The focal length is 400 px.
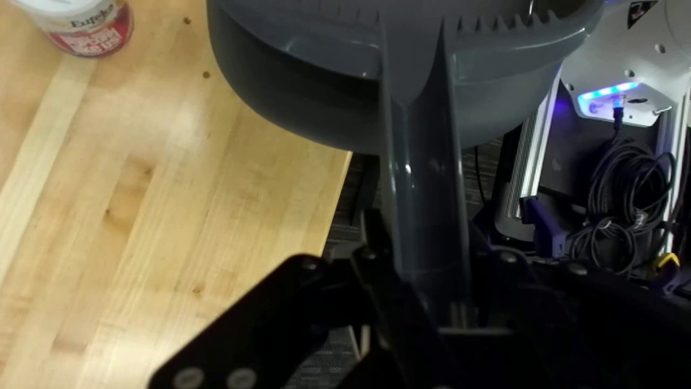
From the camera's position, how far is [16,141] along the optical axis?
347 mm

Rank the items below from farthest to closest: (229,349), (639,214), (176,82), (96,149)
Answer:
1. (639,214)
2. (176,82)
3. (96,149)
4. (229,349)

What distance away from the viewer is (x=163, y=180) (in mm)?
380

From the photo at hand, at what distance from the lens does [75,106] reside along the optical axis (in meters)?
0.363

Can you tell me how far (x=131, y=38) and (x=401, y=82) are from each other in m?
0.348

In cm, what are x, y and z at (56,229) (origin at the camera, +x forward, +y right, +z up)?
(35.0, -25.5, -3.1)

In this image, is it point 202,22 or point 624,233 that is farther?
point 624,233

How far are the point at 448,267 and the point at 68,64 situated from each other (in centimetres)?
39.5

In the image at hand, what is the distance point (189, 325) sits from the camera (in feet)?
1.224

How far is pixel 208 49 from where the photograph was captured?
1.324 feet

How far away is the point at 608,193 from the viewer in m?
0.577

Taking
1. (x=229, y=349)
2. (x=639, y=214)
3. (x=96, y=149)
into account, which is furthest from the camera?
(x=639, y=214)

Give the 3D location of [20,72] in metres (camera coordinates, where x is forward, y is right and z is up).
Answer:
(0.351, -0.287, 0.108)

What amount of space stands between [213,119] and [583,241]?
0.532 meters

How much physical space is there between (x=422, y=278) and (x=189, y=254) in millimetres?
306

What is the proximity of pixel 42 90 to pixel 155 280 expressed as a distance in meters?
0.197

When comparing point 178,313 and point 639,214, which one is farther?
point 639,214

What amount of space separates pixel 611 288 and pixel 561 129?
553 mm

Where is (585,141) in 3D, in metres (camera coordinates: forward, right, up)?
(0.601, 0.363, 0.081)

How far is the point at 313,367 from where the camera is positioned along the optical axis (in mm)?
1443

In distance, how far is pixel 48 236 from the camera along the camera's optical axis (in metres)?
0.348

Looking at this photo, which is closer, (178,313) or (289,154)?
(178,313)

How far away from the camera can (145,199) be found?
374 millimetres
